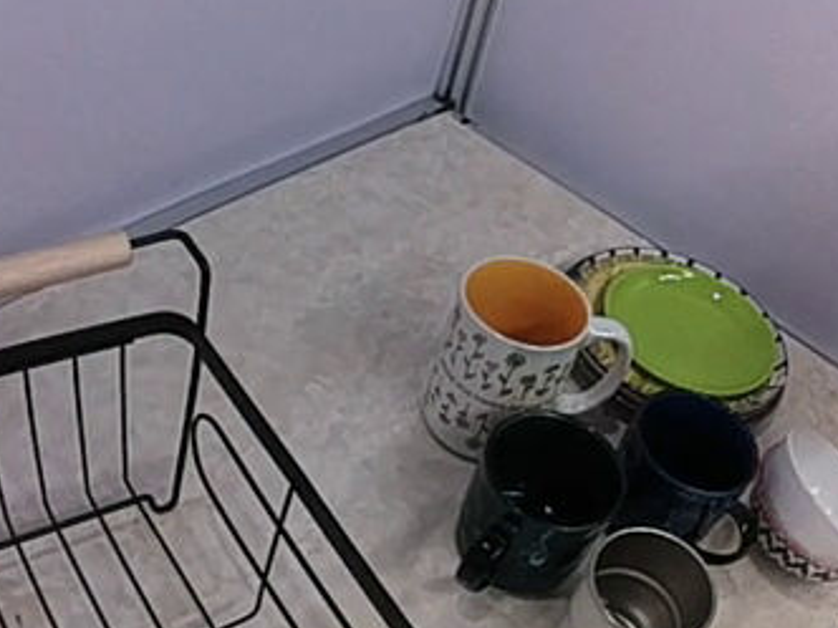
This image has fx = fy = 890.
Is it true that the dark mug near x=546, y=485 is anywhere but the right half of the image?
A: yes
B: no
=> B
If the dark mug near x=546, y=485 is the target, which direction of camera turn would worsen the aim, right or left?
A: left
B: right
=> A
